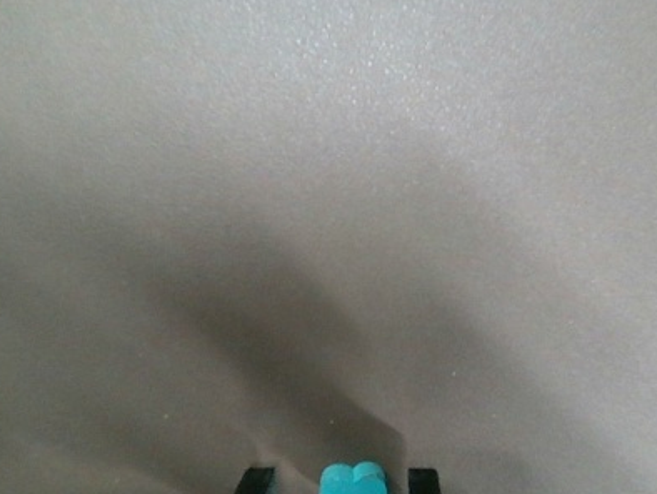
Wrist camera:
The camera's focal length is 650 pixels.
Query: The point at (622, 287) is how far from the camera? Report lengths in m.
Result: Roughly 0.153 m
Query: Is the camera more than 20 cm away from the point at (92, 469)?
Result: No
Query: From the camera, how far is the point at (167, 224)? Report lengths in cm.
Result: Roughly 15.2 cm
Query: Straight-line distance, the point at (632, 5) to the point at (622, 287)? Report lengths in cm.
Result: Roughly 6.6 cm
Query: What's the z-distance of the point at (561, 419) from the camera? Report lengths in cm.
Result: Roughly 15.9 cm
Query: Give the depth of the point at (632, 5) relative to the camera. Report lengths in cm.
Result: Roughly 14.2 cm
